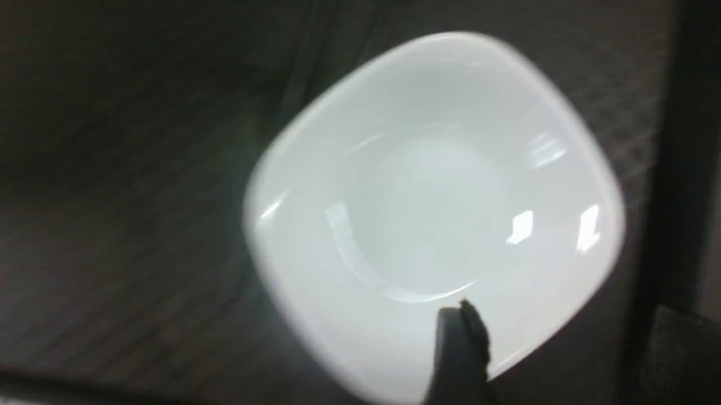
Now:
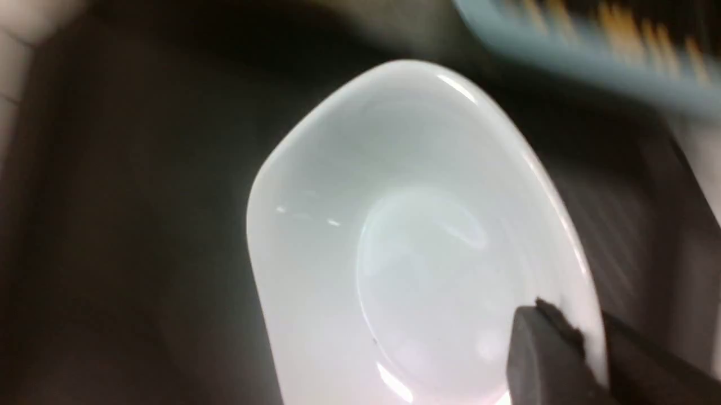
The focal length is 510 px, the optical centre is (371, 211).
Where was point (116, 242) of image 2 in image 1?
[7, 102]
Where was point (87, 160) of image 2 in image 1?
out of view
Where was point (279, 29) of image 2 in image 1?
out of view
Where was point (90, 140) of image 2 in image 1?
out of view
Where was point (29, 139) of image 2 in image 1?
out of view
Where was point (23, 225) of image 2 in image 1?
out of view
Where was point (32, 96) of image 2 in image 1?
out of view
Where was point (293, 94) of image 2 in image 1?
out of view
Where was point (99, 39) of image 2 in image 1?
out of view
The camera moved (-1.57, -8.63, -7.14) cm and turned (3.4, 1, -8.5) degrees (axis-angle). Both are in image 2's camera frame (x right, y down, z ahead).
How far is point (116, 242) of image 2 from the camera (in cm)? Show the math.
In image 1: (7, 102)
Lens distortion: small
Corrected for the turn = (7, 102) rotated by (-3.4, -1, 8.5) degrees = (17, 79)
Disparity in y = 79 - 242 = -163 px
Pixels from centre = 79 - 211 = -132 px
Depth = (focal length · move down - pixels from centre · move ahead) / disparity = (510 · (-8.63) - (-132) · (-7.14)) / (-163) = (-4401.3 - 942.48) / (-163) = -5343.78 / (-163) = 32.8 cm
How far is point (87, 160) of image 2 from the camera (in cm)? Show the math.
In image 1: out of view, so can't triangulate
Depth by eye ≈ 33.6 cm
